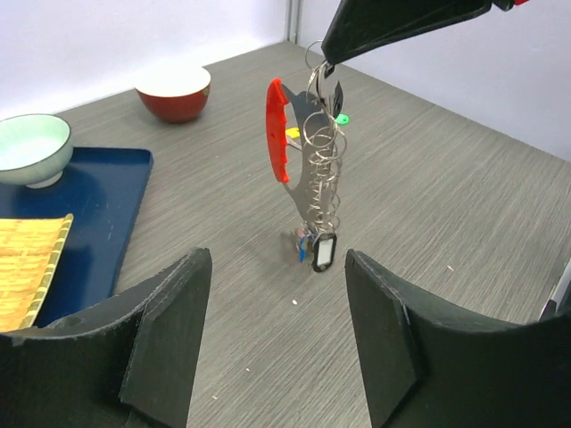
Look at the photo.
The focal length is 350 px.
The spot at [123, 116] is how far from the spot at [149, 201]? (Unit: mm)
=> 217 millimeters
The spot at [150, 19] is how far from the spot at [198, 290]? (Unit: mm)
=> 661 millimeters
The spot at [538, 250] is how far from the spot at [200, 133]? (Unit: mm)
=> 491 millimeters
Out of the spot at [150, 19] and the spot at [149, 201], which is closer in?
=> The spot at [149, 201]
Tell me how far into the scene the spot at [123, 116] sits, measured from the camera. (Unit: mm)
=> 568 millimeters
Say the depth of the spot at [368, 160]. (Unit: mm)
=> 527 millimeters
Is the spot at [198, 290] less than 200 millimeters from the camera?
=> Yes
